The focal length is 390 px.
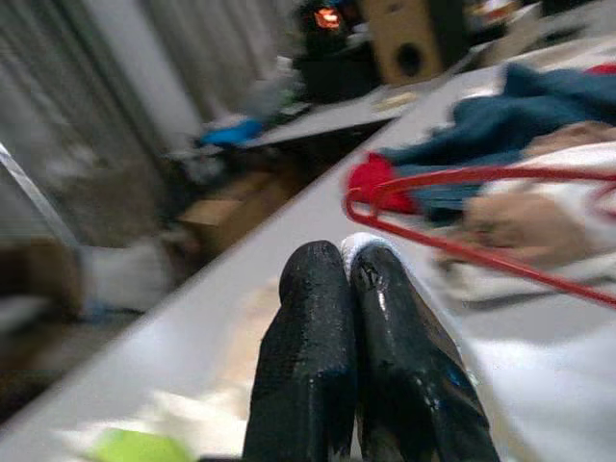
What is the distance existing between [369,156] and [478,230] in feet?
1.336

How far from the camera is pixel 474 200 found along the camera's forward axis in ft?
1.274

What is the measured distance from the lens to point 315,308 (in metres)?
0.066

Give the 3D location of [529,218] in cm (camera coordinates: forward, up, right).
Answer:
(35.3, 1.2, 19.8)

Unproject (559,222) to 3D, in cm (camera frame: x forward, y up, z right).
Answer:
(34.7, 0.7, 22.2)

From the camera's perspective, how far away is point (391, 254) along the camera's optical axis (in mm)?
83

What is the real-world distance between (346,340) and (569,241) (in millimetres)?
360

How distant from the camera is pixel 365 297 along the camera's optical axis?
72mm

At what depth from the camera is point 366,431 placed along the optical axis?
66mm

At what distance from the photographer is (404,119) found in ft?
2.954

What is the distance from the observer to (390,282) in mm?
72

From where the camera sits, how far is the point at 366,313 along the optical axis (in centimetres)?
6.9

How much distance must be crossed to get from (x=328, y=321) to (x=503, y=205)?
1.170 ft

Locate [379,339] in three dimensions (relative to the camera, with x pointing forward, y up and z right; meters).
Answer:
(0.063, -0.017, 0.011)

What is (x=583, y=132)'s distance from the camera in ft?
1.421
